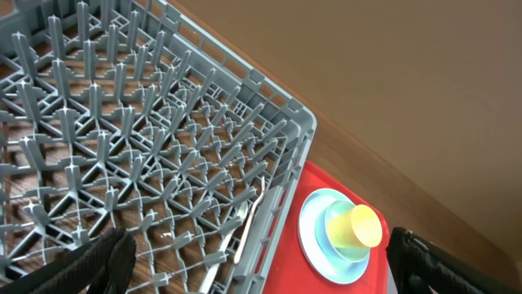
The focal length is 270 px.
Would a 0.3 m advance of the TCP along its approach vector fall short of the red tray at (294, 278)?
no

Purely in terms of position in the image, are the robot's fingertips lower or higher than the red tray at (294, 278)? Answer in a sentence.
The robot's fingertips are higher in the image.

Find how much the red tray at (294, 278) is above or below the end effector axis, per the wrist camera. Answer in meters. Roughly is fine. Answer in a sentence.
The up/down move of the end effector in its own frame that lines it up with the red tray at (294, 278) is 0.34 m down.

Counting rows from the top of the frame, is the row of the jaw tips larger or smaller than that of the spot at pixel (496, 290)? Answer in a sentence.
The row number is smaller for the jaw tips.

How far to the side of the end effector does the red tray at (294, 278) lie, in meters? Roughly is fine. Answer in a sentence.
Measured sideways from the fingers, the position of the red tray at (294, 278) is 0.06 m to the right.

